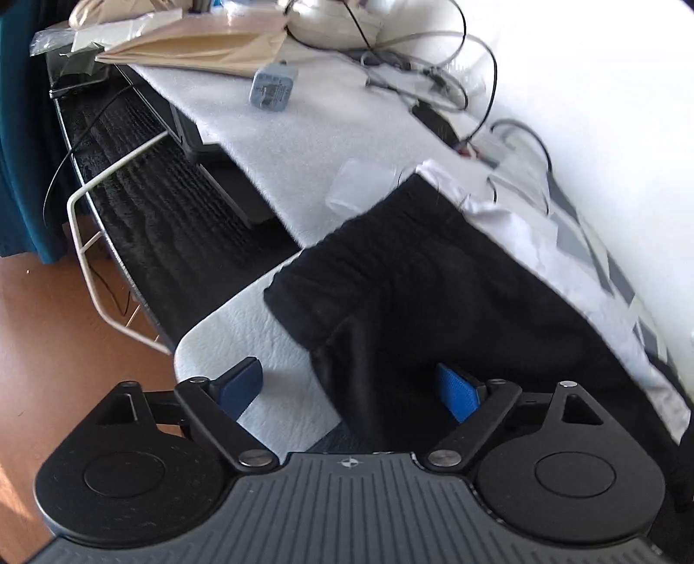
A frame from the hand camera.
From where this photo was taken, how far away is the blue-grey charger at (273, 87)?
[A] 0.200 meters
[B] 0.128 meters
[A]
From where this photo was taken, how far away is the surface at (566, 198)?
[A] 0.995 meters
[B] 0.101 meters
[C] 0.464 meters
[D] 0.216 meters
[C]
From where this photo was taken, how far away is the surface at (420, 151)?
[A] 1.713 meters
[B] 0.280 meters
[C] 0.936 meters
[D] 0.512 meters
[B]
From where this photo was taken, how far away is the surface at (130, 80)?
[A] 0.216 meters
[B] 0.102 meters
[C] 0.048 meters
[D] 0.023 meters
[A]
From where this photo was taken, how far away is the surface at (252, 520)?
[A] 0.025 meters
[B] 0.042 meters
[B]
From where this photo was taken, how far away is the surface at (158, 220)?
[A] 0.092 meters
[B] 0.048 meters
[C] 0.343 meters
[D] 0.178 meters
[D]
